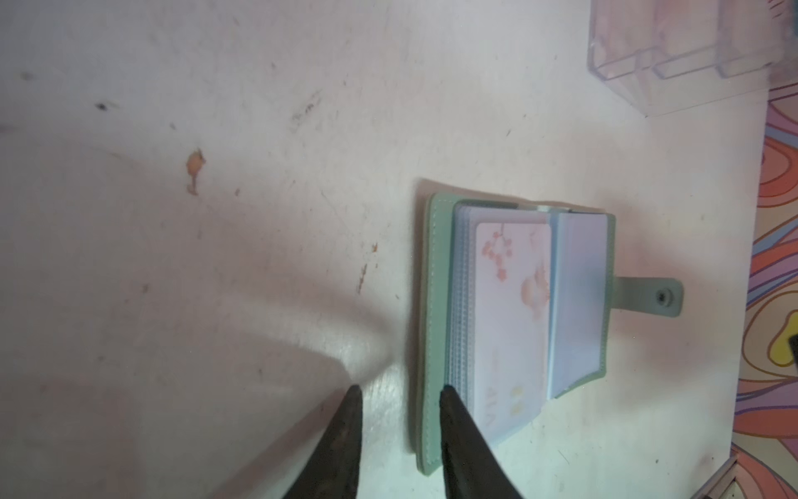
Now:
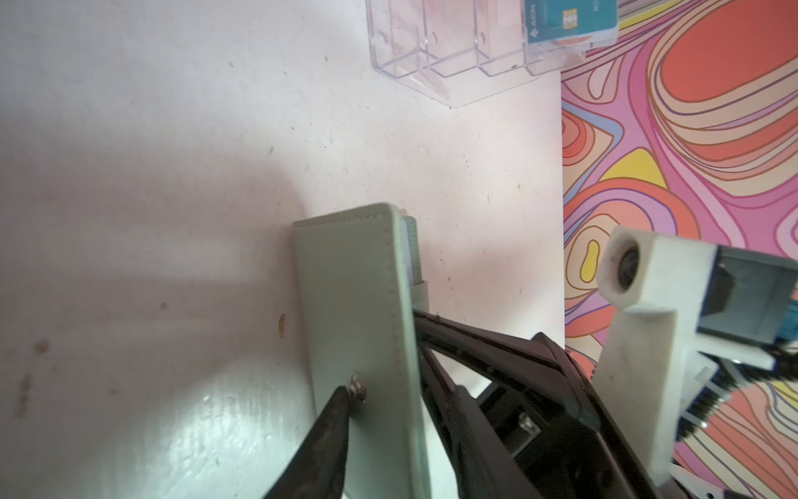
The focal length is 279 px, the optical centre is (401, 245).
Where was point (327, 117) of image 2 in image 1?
[548, 110]
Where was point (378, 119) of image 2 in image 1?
[584, 118]
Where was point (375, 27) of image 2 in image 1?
[596, 31]
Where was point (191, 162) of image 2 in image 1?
[463, 132]
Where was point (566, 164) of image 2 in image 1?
[763, 204]
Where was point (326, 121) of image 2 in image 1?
[547, 113]
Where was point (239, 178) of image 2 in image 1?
[487, 150]
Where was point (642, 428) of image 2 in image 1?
out of view
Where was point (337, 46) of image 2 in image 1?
[565, 47]
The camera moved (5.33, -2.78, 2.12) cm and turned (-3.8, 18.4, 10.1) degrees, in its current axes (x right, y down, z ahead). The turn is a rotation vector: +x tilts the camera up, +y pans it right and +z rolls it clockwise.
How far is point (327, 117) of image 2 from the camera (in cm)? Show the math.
Same point in image 1: (548, 110)
Lens distortion: small, but non-square pixels can throw off triangulation
Estimated depth ~ 14.3 cm
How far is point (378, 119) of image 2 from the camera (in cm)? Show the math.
Same point in image 1: (584, 118)
Lens distortion: small, but non-square pixels can throw off triangulation
Estimated depth ~ 17.2 cm
